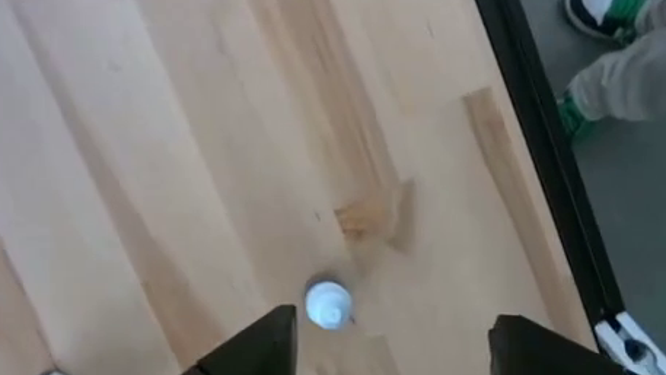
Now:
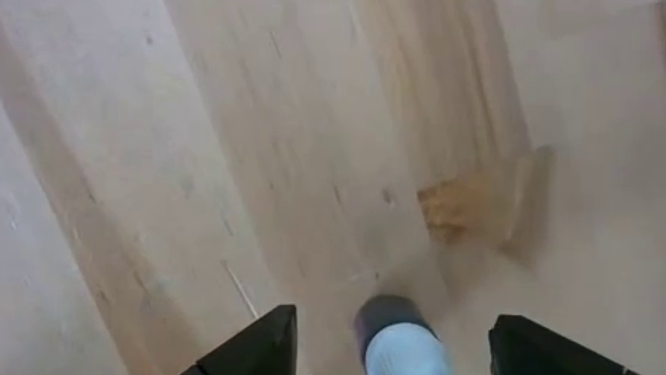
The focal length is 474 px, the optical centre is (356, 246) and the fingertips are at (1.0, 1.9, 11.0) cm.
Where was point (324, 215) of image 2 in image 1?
[280, 229]
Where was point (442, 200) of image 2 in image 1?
[349, 215]
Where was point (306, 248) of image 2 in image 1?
[270, 250]
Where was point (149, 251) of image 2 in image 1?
[176, 258]
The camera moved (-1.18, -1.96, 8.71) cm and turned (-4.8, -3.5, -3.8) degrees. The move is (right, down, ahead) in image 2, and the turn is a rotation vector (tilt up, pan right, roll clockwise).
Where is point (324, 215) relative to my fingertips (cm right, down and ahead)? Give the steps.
In image 1: (280, 229)
Lens distortion: small
Corrected for the turn = (280, 229) rotated by (4.8, 3.5, 3.8) degrees = (312, 185)
Parallax in y = 185 - 215 = -30 px
Pixels from centre = 185 - 246 = -61 px
Depth = (focal length × move down - pixels from centre × move ahead) / parallax = (474 × (-1.96) - (-61) × 8.71) / (-30) = (-929.04 - (-531.31)) / (-30) = -397.73 / (-30) = 13.3 cm
Right of the camera = (x - centre x) × depth / focal length = (324 - 356) × 13.3 / 474 = -0.9 cm
Down from the camera = (y - centre y) × depth / focal length = (215 - 246) × 13.3 / 474 = -0.9 cm
From the fingertips = (right, down, depth) - fingertips = (-0.9, -0.9, 13.3) - (1.0, 1.9, 11.0) = (-1.9, -2.8, 2.3) cm
Between the fingers? no
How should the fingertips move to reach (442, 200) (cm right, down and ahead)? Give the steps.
In image 1: (349, 215)
Lens distortion: small
Corrected for the turn = (349, 215) rotated by (4.8, 3.5, 3.8) degrees = (381, 175)
Parallax in x = 381 - 442 = -61 px
Pixels from centre = 381 - 356 = 25 px
Depth = (focal length × move right - pixels from centre × move ahead) / parallax = (474 × (-1.18) - 25 × 8.71) / (-61) = (-559.32 - 217.75) / (-61) = -777.07 / (-61) = 12.7 cm
Right of the camera = (x - centre x) × depth / focal length = (442 - 356) × 12.7 / 474 = 2.3 cm
Down from the camera = (y - centre y) × depth / focal length = (200 - 246) × 12.7 / 474 = -1.2 cm
From the fingertips = (right, down, depth) - fingertips = (2.3, -1.2, 12.7) - (1.0, 1.9, 11.0) = (1.3, -3.1, 1.7) cm
Between the fingers? no
